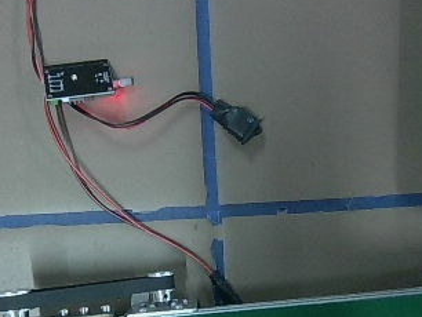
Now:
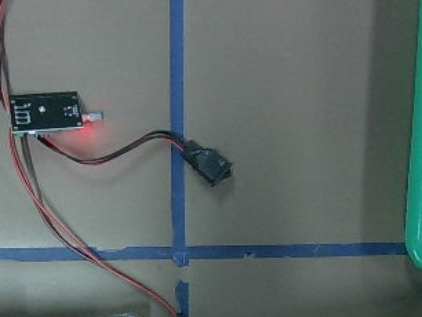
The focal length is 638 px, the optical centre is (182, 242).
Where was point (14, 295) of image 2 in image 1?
[56, 258]
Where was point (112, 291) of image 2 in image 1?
[148, 251]
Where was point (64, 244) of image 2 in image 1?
[101, 208]
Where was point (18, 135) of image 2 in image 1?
[53, 103]
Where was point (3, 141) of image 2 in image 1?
[39, 110]
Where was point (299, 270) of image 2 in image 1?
[334, 224]
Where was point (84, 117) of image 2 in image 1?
[115, 83]
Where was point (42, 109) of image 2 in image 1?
[74, 77]
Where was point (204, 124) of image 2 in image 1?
[232, 83]
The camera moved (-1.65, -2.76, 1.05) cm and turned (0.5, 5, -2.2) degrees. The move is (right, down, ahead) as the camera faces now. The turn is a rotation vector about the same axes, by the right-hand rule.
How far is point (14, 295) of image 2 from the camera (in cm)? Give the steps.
In image 1: (56, 258)
Lens distortion: small
With the camera's turn undone = (56, 258) rotated by (-0.5, -5, 2.2) degrees = (-4, 258)
Parallax in y = 258 - 295 = -37 px
Pixels from centre = 258 - 242 = 16 px
Depth = (focal length * move down - pixels from centre * move ahead) / parallax = (638 * (-2.76) - 16 * 1.05) / (-37) = (-1760.88 - 16.8) / (-37) = -1777.68 / (-37) = 48.0 cm
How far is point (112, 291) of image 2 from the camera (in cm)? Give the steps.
In image 1: (148, 251)
Lens distortion: small
With the camera's turn undone = (148, 251) rotated by (-0.5, -5, 2.2) degrees = (91, 254)
Parallax in y = 254 - 291 = -37 px
Pixels from centre = 254 - 242 = 12 px
Depth = (focal length * move down - pixels from centre * move ahead) / parallax = (638 * (-2.76) - 12 * 1.05) / (-37) = (-1760.88 - 12.6) / (-37) = -1773.48 / (-37) = 47.9 cm
